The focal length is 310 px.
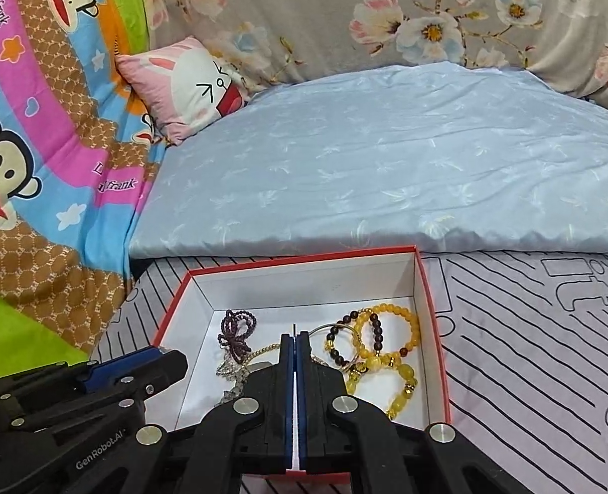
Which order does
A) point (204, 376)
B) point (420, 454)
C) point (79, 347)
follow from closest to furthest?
point (420, 454)
point (204, 376)
point (79, 347)

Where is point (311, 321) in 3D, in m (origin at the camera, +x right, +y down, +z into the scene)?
(0.007, 0.074, 0.303)

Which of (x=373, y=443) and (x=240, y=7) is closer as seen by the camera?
(x=373, y=443)

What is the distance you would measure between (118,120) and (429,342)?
822 millimetres

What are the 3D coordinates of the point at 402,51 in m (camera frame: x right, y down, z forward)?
(0.323, -0.642, 0.835)

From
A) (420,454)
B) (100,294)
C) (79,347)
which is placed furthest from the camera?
(100,294)

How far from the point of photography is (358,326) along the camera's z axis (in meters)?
0.28

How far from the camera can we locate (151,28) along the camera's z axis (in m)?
0.75

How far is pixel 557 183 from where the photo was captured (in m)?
0.33

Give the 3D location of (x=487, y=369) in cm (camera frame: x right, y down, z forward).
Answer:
(15.6, 10.0, 21.4)

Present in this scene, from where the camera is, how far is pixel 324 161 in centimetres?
49.6

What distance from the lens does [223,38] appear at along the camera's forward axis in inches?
34.62

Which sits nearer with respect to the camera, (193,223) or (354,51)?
(193,223)

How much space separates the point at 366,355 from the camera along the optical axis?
0.25m

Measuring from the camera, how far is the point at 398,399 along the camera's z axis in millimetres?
216

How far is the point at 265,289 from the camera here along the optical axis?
12.30 inches

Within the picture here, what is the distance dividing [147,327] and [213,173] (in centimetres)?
32.3

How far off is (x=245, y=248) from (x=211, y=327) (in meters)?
0.11

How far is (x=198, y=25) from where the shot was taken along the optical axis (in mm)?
841

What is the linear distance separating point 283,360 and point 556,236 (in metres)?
0.35

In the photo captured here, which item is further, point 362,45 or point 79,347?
point 362,45

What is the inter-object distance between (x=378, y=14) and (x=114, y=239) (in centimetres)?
94.5

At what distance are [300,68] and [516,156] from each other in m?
0.80
